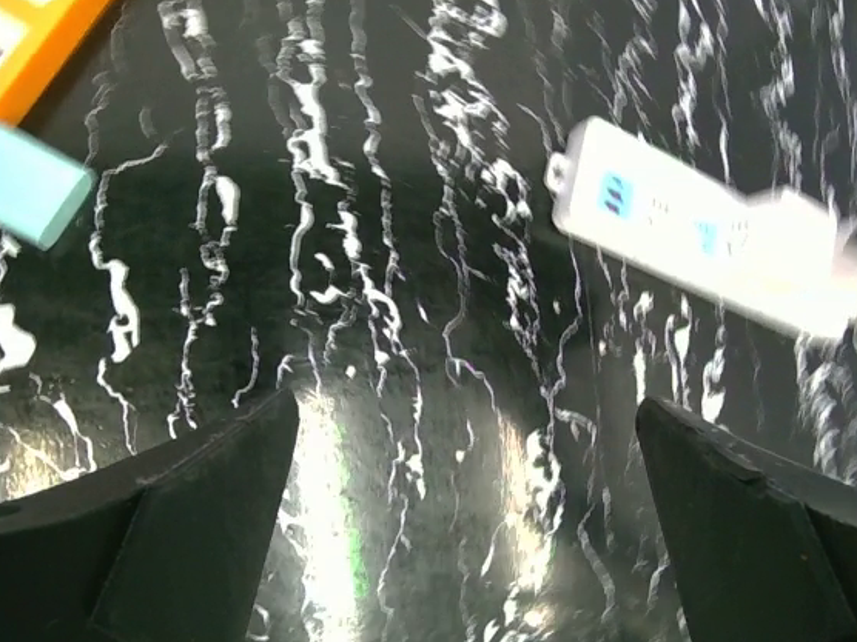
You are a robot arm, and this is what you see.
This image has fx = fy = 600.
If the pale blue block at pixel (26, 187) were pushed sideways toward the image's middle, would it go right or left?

right

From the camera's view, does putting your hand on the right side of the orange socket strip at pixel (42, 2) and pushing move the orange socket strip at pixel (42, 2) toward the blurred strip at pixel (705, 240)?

no

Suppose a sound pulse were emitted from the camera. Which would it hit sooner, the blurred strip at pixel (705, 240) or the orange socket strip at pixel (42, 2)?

the orange socket strip

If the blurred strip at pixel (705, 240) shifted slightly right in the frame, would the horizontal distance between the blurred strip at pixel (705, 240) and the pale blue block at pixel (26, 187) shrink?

no

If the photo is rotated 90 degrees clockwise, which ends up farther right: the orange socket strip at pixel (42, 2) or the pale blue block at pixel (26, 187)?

the orange socket strip

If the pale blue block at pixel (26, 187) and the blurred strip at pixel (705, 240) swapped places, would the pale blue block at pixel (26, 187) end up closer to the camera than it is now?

no

